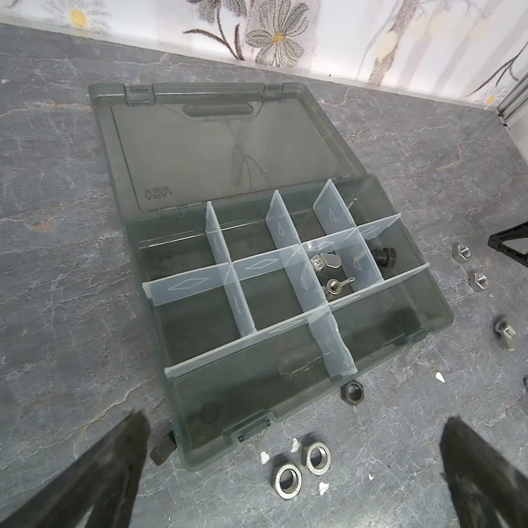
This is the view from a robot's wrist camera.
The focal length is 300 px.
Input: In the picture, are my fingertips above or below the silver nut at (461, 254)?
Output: Below.
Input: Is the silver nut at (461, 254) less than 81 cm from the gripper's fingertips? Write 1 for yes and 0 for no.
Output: 1
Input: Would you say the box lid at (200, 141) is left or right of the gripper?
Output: Left.
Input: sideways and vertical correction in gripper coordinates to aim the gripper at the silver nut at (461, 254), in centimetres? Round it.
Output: 25 cm to the right, 10 cm down.
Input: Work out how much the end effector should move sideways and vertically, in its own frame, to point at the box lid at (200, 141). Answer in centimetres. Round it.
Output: 11 cm to the left, 5 cm up.
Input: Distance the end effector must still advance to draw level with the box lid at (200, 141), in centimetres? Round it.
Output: 34 cm.
